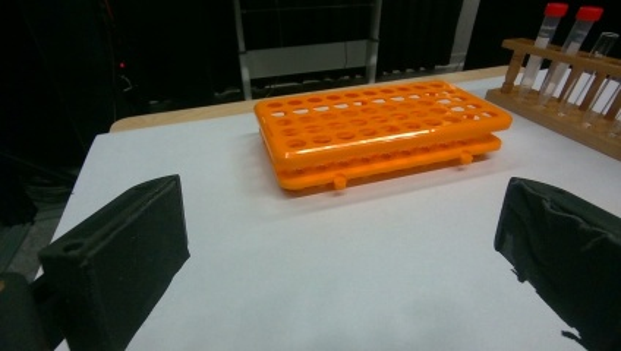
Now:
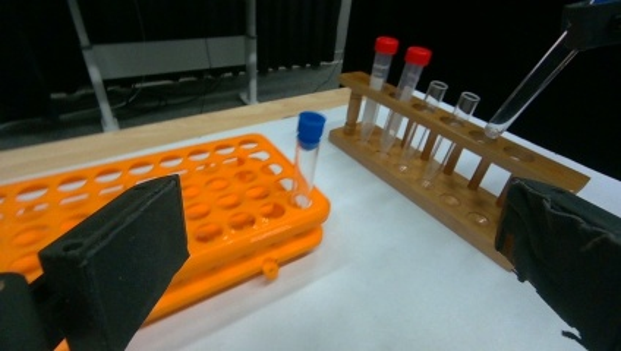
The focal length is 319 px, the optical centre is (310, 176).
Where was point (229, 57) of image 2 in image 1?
[352, 60]
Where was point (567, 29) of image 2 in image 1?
out of view
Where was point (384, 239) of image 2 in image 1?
[548, 157]
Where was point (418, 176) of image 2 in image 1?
[577, 120]
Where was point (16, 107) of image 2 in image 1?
[189, 101]
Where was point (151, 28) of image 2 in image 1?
[288, 36]
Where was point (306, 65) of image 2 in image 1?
[420, 68]
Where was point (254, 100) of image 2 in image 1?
hidden
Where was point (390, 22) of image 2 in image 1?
[526, 15]
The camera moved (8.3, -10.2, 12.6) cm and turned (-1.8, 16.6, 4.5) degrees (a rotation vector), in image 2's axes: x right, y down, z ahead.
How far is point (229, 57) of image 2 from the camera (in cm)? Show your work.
In image 1: (352, 60)
Lens distortion: small
Without the rotation = (352, 60) rotated by (1.8, -16.6, -4.5) degrees = (249, 48)
Parallax in x = 249 - 229 = 20 px
Pixels from centre = 249 - 310 = -61 px
Depth = (focal length × move right - pixels from centre × move ahead) / parallax = (319 × 8.3 - (-61) × 12.6) / 20 = (2647.7 - (-768.6)) / 20 = 3416.3 / 20 = 170.8 cm
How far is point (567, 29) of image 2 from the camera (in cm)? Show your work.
In image 1: out of view, so can't triangulate
Estimated depth ≈ 19.1 cm
